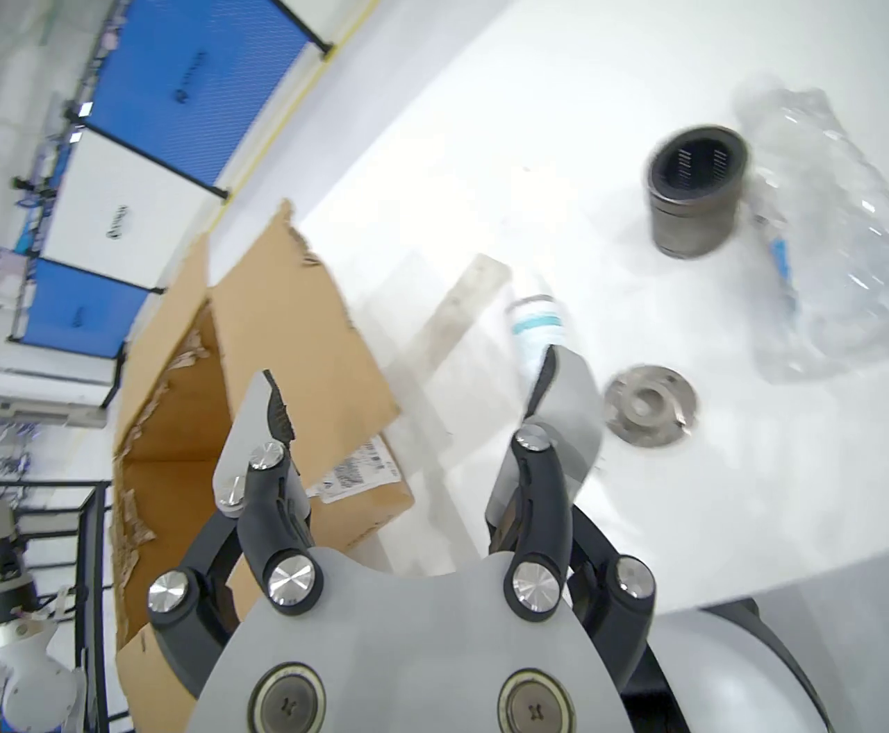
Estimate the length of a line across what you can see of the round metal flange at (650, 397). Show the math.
True size ~ 5.5 cm
Opposite edges: (650, 365), (650, 446)
Apparent size = 446 - 365 = 81 px
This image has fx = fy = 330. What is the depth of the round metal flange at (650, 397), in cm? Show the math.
Depth = focal length * true size / apparent size = 330 * 5.5 / 81 = 22.4 cm
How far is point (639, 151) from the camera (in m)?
0.25
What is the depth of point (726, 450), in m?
0.19
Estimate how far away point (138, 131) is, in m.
2.24
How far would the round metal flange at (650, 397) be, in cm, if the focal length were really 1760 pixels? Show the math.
Depth = focal length * true size / apparent size = 1760 * 5.5 / 81 = 119.5 cm
